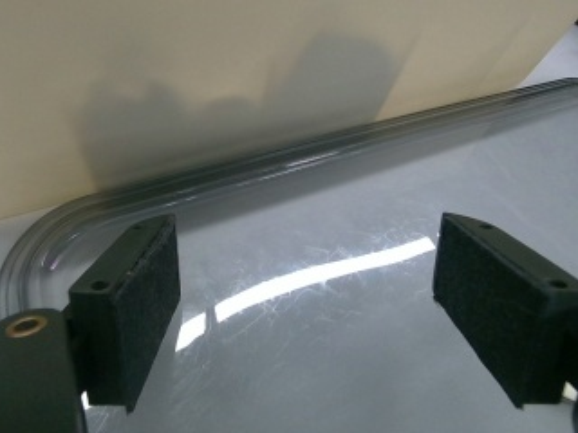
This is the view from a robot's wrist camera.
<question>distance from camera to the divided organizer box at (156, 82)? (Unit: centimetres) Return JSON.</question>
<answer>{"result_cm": 10.3}</answer>
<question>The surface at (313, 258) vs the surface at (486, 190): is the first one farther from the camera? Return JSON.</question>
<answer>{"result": false}</answer>
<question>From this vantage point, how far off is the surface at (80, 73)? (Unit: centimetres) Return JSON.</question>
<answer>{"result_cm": 9.1}</answer>
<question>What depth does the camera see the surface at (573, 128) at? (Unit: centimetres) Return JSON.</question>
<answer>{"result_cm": 20.2}</answer>
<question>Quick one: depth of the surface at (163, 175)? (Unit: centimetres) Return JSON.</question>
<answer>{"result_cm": 13.7}</answer>
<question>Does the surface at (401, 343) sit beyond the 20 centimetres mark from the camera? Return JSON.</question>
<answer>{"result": false}</answer>
